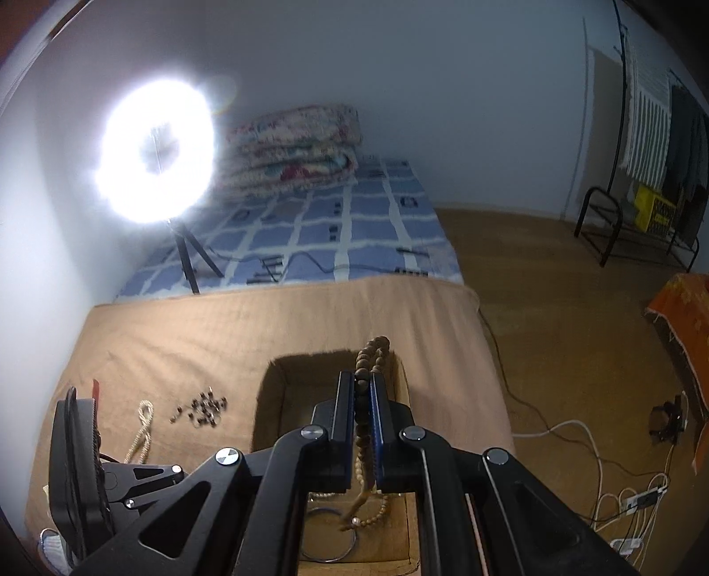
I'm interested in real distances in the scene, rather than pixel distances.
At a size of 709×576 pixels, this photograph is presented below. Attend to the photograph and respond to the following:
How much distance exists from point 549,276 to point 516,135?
855 millimetres

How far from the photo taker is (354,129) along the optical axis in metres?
0.832

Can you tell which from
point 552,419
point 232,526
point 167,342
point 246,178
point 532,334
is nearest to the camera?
point 232,526

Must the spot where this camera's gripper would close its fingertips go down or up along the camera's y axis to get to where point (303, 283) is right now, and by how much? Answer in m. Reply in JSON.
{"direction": "up", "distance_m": 0.088}

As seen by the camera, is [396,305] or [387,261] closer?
[396,305]

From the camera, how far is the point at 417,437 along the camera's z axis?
74 mm

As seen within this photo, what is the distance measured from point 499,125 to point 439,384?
1514mm

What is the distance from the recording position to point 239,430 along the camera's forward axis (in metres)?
0.326

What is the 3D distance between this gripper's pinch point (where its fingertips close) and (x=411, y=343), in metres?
0.299

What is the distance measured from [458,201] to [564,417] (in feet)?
4.328

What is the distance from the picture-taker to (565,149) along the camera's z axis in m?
1.110

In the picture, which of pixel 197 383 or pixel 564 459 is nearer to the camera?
pixel 197 383

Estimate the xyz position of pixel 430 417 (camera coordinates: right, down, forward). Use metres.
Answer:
(0.096, 0.143, 0.329)

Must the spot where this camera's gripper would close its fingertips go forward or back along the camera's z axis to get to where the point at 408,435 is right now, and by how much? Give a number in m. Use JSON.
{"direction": "back", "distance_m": 0.055}

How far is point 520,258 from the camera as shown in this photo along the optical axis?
3.697 feet

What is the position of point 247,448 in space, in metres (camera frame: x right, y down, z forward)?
(-0.146, 0.187, 0.307)

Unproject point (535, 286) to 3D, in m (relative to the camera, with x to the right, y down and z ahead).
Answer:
(0.756, -0.094, 0.980)

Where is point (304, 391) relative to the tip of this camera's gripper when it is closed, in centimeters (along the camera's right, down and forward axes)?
(-7.4, 7.9, 23.4)

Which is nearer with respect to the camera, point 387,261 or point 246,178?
point 387,261

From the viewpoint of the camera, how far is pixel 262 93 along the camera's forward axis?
40.15 inches

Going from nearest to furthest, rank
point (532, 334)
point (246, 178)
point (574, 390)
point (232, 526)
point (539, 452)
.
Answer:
point (232, 526) → point (539, 452) → point (574, 390) → point (532, 334) → point (246, 178)

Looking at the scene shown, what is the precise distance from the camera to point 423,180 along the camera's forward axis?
4.589 feet

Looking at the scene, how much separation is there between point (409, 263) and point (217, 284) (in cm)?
45.0

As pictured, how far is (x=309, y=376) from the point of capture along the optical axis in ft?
1.181

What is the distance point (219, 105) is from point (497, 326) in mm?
1698

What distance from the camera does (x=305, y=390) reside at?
364mm

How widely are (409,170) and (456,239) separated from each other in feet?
1.316
